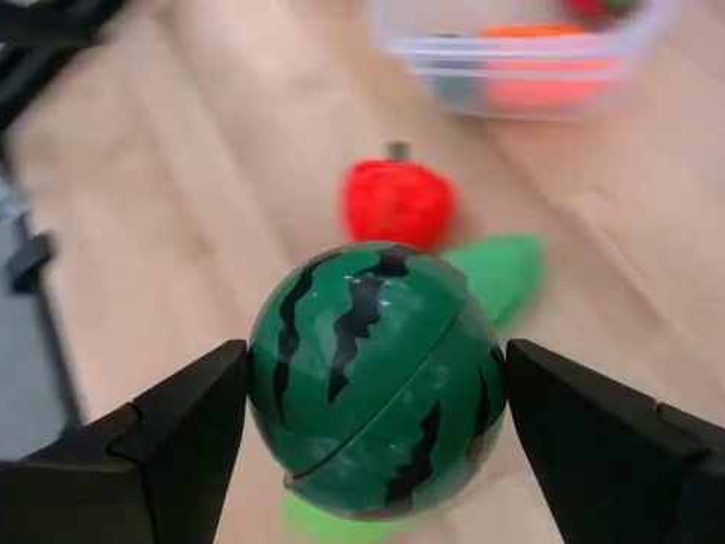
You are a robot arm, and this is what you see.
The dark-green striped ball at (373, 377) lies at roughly nine centimetres from the camera.
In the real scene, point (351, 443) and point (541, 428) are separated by four centimetres, point to point.
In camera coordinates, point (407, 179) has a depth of twenty-four centimetres.
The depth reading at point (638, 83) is twenty-five centimetres.
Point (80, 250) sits forty centimetres from the camera.
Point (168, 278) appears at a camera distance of thirty-five centimetres.
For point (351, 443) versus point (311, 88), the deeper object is point (311, 88).
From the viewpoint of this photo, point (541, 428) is nine centimetres away.
